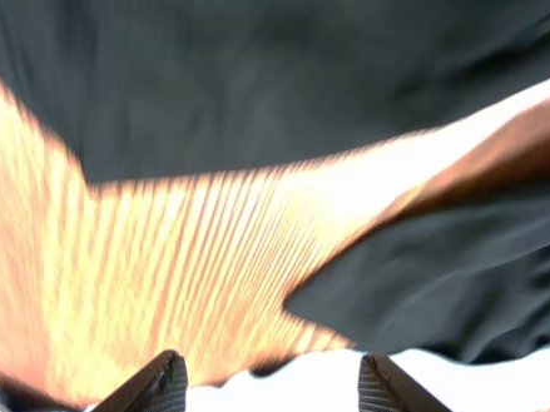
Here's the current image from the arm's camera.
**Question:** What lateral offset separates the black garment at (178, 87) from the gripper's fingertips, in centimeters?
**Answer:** Left 3.9 centimeters.

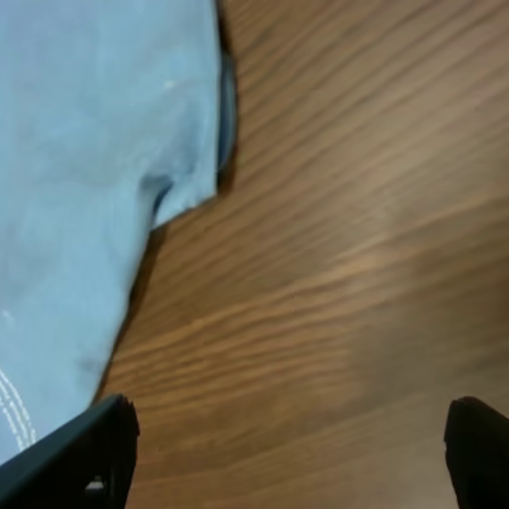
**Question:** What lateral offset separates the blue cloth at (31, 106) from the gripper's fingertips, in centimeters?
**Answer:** Left 16.9 centimeters.

